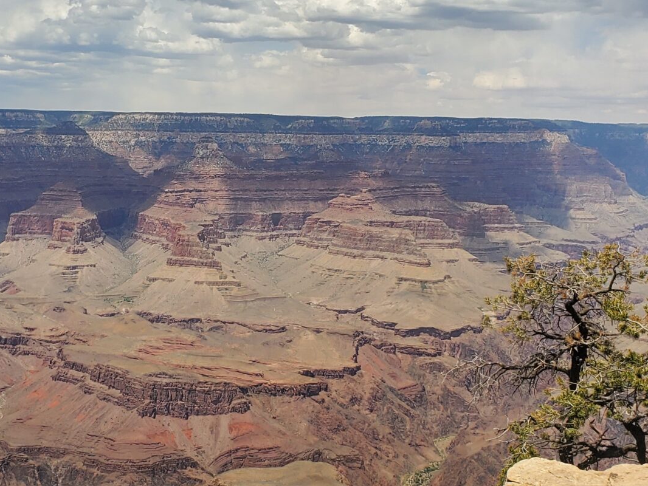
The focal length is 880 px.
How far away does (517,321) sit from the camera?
23727 millimetres

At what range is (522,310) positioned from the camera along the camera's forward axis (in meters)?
24.0

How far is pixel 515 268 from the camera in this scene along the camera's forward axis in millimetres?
23967

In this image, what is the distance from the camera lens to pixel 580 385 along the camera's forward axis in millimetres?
21968

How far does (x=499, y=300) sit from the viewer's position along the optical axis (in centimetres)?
2304

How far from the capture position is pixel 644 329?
22.6 metres

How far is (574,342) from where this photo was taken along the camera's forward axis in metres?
23.1

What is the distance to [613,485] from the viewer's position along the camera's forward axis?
1306 cm
